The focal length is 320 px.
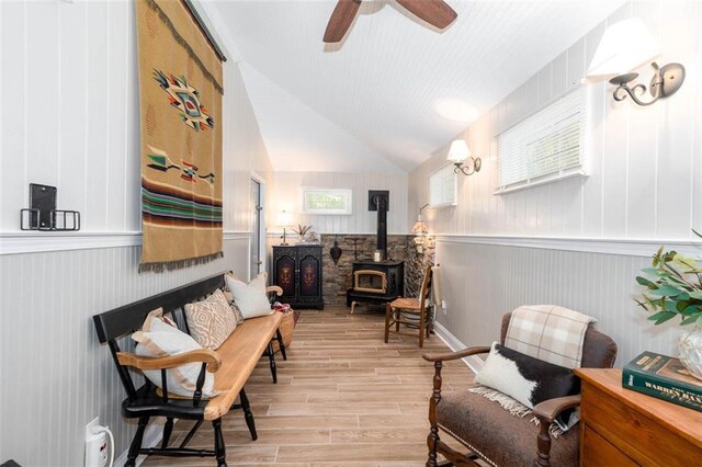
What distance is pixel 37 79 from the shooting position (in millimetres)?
1187

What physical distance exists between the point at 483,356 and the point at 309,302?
3037 millimetres

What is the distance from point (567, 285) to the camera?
6.17ft

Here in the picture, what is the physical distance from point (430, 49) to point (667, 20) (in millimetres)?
1344

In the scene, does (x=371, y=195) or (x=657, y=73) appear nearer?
(x=657, y=73)

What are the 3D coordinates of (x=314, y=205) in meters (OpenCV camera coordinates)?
(-0.67, -0.51, 5.83)

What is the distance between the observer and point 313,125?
486 centimetres

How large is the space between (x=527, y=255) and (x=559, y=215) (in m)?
0.41

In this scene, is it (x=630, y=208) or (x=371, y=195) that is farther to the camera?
(x=371, y=195)

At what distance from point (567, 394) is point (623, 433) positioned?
0.40 meters

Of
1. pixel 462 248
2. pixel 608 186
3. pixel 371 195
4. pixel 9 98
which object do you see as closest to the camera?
pixel 9 98

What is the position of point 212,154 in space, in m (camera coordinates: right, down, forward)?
(-1.17, -0.67, 2.69)

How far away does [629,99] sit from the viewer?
4.93 feet

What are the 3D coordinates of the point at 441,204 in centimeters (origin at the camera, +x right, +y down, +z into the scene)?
(113, -36, 397)

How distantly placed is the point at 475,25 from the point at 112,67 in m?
2.06

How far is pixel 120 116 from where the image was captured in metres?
1.65

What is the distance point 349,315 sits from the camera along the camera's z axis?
4996 mm

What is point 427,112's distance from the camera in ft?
10.7

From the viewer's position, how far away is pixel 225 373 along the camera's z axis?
183cm

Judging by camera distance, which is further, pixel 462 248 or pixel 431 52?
pixel 462 248

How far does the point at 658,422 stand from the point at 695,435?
0.32 ft

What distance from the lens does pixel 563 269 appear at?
1921mm

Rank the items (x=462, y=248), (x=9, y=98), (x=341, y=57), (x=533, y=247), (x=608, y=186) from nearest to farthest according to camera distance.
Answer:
(x=9, y=98)
(x=608, y=186)
(x=533, y=247)
(x=341, y=57)
(x=462, y=248)
